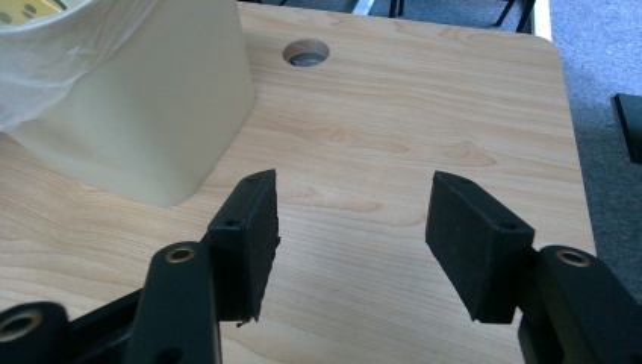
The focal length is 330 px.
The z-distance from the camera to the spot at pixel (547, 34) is 1271 mm.
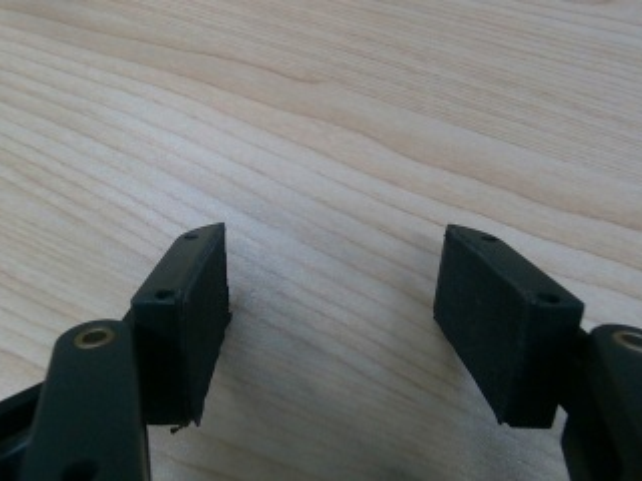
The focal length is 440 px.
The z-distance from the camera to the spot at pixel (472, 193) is 129 mm.
